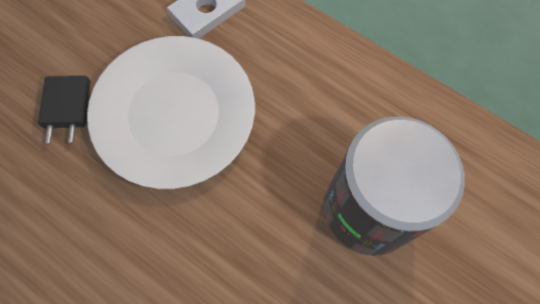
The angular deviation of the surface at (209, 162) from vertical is 73°.
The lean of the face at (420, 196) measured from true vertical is 90°.
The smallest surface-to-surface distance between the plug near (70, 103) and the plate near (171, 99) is 0.6 cm.
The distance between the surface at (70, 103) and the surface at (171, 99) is 8.5 cm.
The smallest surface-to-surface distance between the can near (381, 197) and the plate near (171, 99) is 7.6 cm.
